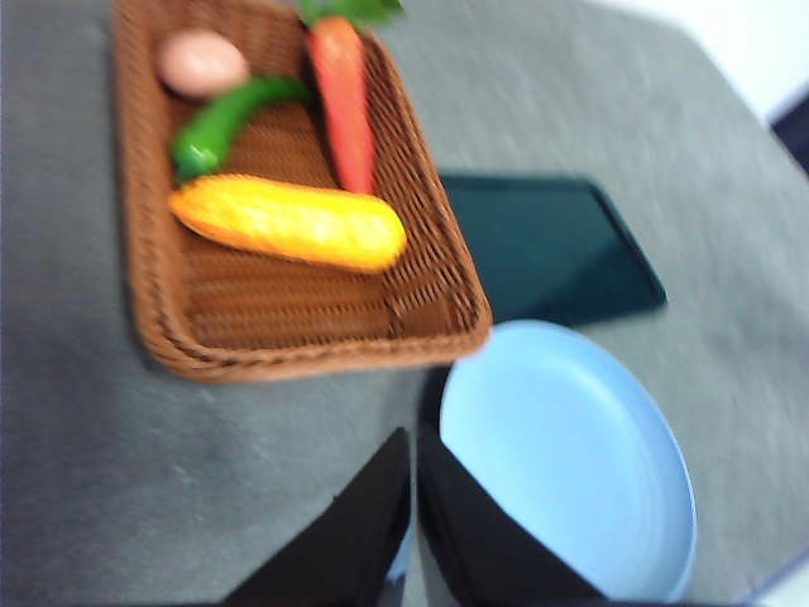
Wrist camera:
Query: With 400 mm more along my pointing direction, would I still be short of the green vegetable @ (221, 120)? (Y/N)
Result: N
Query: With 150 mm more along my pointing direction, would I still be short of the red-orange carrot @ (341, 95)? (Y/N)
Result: Y
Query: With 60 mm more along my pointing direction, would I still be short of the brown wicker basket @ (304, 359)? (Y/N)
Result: Y
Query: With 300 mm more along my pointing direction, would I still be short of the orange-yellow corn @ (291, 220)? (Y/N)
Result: N
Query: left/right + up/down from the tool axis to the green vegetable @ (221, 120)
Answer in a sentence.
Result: Getting the TCP in line with the green vegetable @ (221, 120) takes 124 mm left and 52 mm up.
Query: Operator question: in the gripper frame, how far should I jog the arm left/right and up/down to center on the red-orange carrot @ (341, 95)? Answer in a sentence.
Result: To center the red-orange carrot @ (341, 95) on the tool axis, the gripper moves 53 mm left and 67 mm up.
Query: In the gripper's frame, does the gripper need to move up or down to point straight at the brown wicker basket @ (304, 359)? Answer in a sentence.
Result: To aim directly at the brown wicker basket @ (304, 359), the end effector must shift, in its own frame, down.
